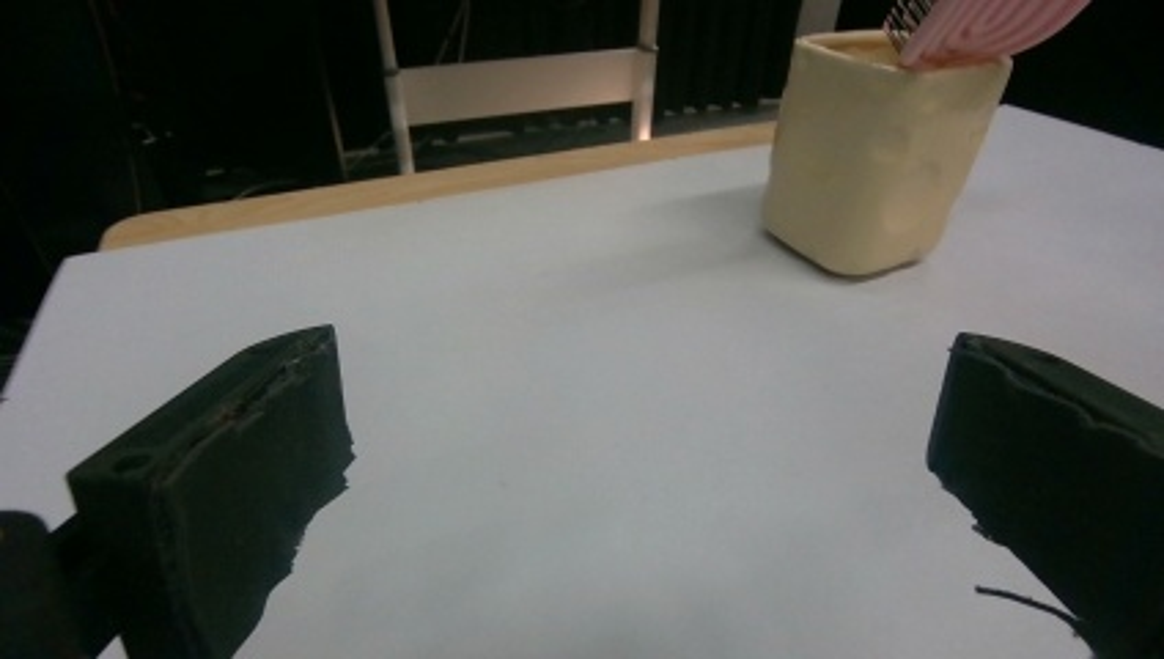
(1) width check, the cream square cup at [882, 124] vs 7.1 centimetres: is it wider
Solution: yes
